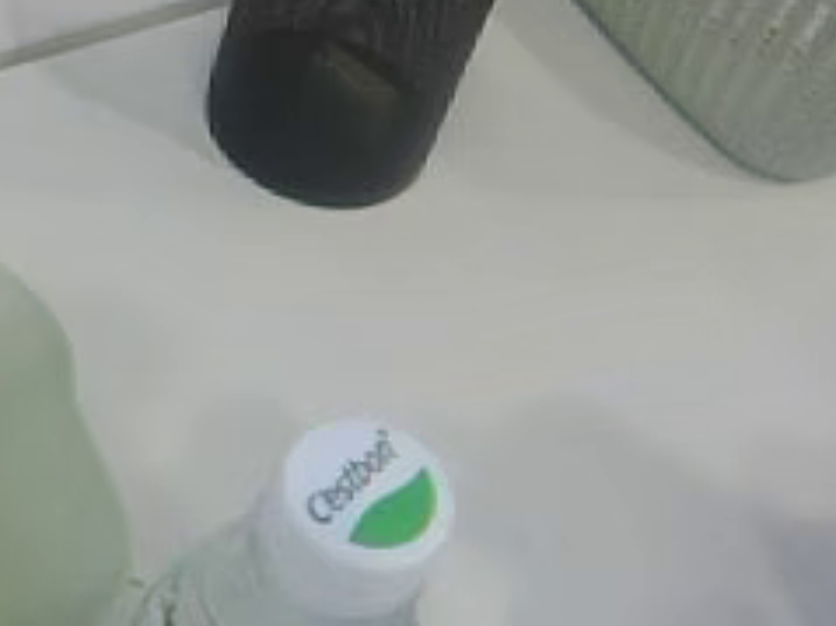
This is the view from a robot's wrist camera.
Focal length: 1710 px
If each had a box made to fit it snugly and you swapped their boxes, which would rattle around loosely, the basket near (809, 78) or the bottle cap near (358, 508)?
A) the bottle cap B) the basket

A)

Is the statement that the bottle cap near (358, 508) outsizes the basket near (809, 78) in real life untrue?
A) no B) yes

B)

